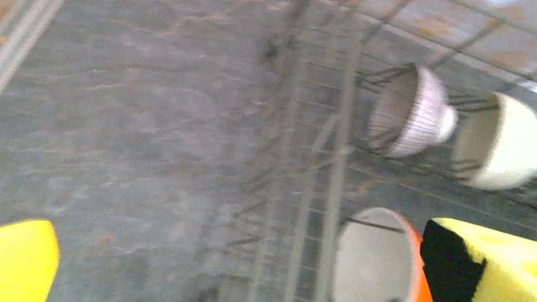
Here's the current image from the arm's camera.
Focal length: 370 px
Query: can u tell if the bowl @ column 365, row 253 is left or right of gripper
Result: Right
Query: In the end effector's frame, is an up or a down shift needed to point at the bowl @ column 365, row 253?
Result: Down
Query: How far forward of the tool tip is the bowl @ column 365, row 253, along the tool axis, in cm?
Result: 22.6 cm
